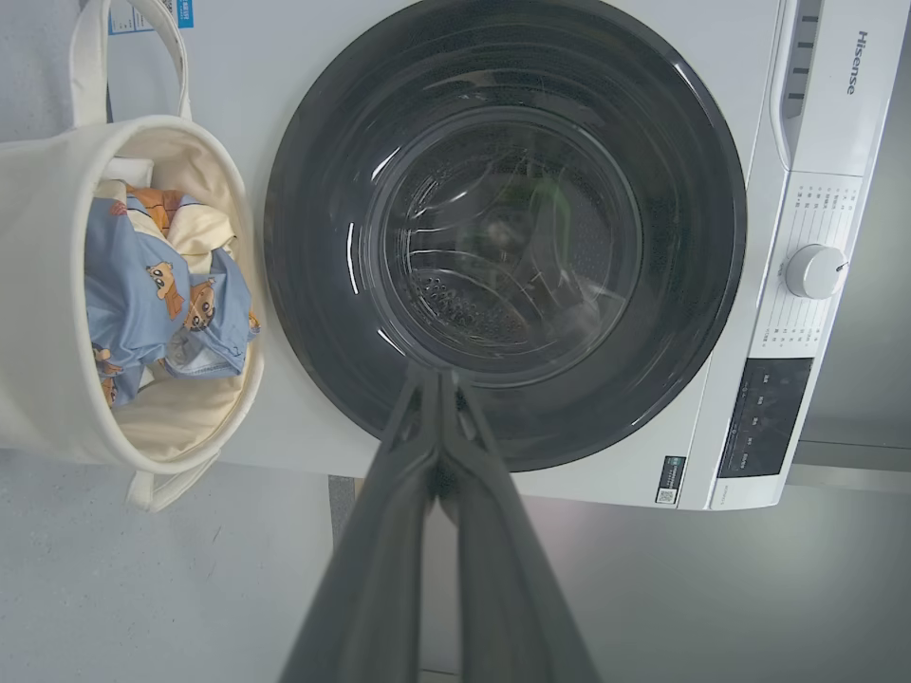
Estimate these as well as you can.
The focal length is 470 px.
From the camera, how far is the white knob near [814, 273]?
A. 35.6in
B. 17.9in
B
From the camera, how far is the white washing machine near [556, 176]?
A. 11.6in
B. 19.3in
B
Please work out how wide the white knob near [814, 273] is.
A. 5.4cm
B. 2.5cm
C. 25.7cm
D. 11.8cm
A
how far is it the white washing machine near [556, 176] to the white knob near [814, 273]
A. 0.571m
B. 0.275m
B
